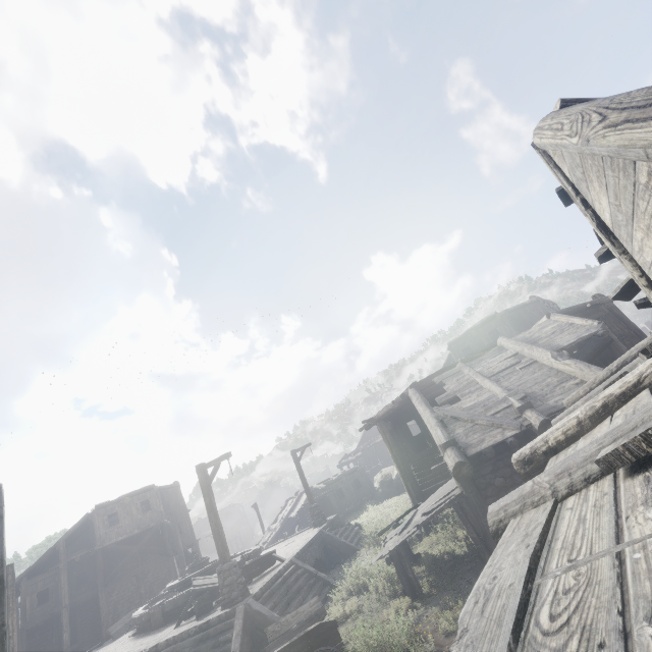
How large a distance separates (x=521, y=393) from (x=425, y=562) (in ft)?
20.8

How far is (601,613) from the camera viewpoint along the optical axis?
1.17m

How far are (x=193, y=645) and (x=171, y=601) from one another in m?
4.67

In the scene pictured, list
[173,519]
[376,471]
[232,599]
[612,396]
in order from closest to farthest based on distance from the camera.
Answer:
[612,396], [232,599], [173,519], [376,471]

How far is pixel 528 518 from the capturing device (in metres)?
2.41

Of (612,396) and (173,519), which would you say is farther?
(173,519)

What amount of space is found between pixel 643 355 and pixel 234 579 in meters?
13.1

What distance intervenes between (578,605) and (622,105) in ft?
9.82

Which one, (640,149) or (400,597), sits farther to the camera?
(400,597)

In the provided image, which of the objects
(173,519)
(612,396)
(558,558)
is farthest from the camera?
(173,519)

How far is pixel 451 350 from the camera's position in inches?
1033

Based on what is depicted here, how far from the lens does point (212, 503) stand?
40.6 ft

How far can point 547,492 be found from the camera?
2.48 meters

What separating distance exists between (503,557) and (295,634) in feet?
30.1

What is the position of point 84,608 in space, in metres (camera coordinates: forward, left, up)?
(27.52, 20.42, -23.86)

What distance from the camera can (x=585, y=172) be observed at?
3689 mm

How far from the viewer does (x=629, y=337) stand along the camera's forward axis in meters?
13.7

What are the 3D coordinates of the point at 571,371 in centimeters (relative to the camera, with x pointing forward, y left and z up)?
(1016, -763, -141)

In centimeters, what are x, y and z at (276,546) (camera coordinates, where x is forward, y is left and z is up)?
(2058, 312, -1392)

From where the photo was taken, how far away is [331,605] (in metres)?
11.1

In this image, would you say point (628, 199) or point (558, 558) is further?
point (628, 199)

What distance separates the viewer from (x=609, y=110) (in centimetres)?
241

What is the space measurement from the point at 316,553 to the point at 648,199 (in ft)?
59.6
